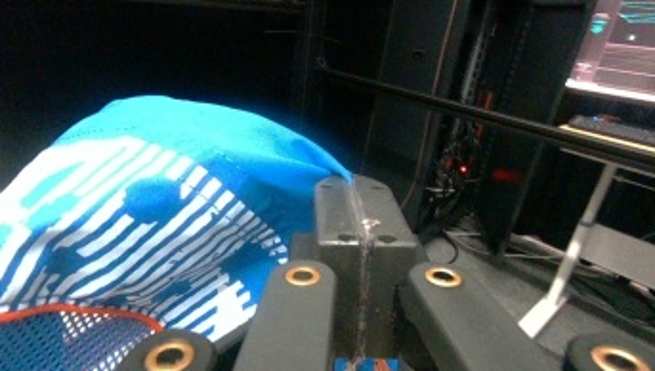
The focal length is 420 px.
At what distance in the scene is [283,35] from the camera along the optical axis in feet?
4.84

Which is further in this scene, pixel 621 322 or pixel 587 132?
pixel 621 322

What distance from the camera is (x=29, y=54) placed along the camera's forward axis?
3.186 ft

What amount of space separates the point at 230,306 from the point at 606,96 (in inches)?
64.63

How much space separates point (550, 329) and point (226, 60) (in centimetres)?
151.5

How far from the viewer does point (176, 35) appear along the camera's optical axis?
3.962 feet

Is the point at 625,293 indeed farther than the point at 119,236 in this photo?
Yes

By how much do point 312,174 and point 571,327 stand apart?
1.80 metres

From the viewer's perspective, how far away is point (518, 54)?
1.91 metres

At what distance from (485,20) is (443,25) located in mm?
675

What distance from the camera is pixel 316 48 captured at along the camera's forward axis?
1.52 meters

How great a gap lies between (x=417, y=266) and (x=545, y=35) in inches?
74.22

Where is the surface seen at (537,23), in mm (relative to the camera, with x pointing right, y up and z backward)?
(858, 661, -1750)

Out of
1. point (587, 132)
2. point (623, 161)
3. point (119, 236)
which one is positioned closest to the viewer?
point (119, 236)

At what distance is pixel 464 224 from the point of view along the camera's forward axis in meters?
2.25

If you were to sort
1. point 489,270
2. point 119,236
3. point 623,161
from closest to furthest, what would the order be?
point 119,236 → point 623,161 → point 489,270

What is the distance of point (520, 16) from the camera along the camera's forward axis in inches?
72.95

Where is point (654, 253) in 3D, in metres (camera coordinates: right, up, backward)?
(1.105, -0.231, -1.454)

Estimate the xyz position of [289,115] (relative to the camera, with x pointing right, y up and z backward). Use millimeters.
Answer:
(-153, 273, -1635)

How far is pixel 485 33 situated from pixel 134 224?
2091 millimetres

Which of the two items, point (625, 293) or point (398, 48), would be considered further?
point (625, 293)

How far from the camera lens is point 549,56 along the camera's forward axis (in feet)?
5.28

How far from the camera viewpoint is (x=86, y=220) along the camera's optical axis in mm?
117
